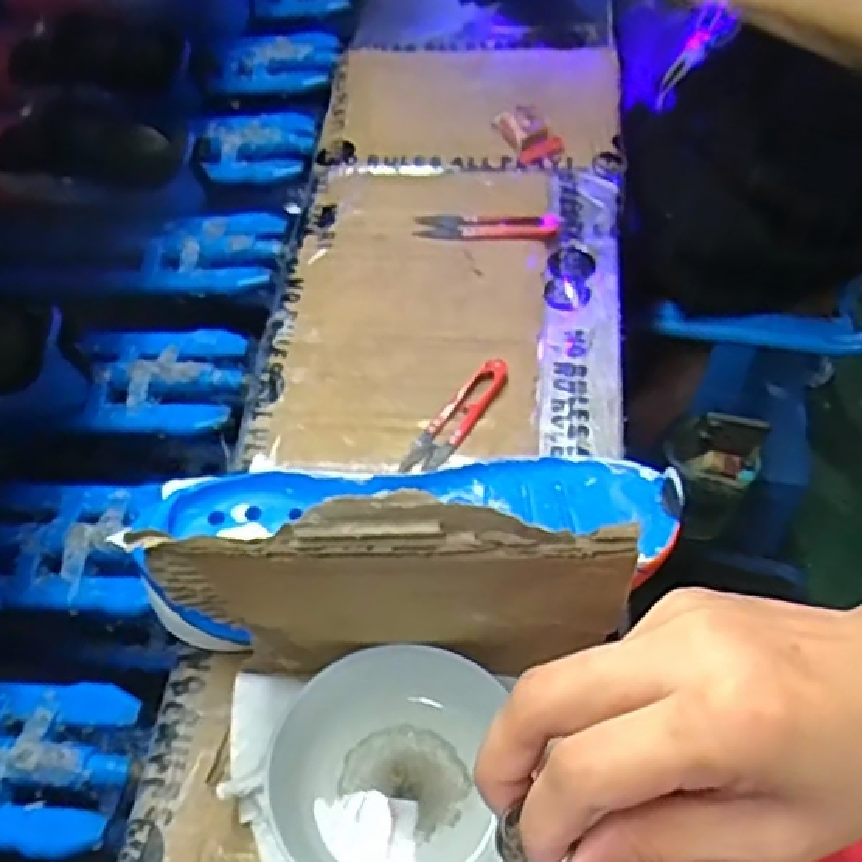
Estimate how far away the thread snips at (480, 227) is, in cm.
65.5
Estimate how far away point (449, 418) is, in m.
0.55
